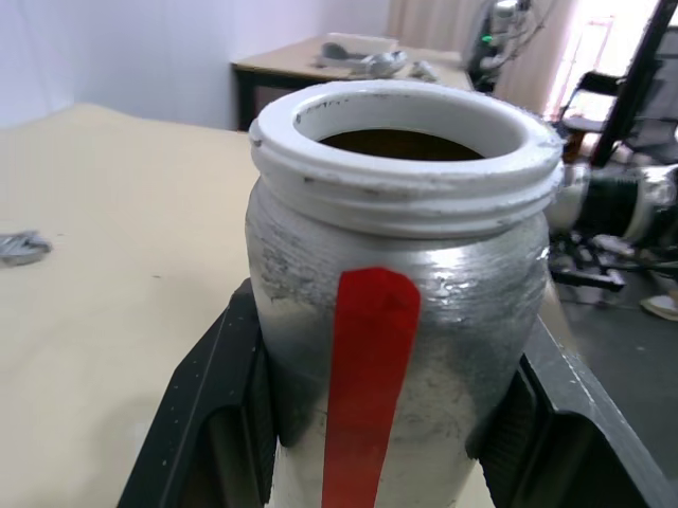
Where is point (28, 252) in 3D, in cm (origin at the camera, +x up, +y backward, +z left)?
(0.3, -38.1, 28.6)

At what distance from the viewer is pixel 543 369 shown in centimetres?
6.2

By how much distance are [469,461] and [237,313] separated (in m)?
0.047

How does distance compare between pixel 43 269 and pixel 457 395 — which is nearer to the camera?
pixel 457 395

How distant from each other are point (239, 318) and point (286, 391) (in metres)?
0.014

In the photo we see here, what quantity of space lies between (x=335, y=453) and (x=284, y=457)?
0.052 ft

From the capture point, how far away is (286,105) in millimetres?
61

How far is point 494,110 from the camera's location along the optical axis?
0.208 ft

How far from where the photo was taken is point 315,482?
0.072 metres

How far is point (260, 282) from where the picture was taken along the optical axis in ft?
0.198

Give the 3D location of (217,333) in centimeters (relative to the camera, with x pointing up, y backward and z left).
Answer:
(-1.3, -6.7, 1.9)

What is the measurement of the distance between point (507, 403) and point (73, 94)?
0.930 m

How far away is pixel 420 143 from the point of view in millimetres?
71

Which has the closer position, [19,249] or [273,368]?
[273,368]

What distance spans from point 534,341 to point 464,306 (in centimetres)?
2.2

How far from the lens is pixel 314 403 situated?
0.203 ft

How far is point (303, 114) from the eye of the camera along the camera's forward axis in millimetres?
62

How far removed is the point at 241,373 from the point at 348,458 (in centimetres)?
2.2

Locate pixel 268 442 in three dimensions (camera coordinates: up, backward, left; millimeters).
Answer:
(-31, -69, 12)

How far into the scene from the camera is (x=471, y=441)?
6.7 centimetres
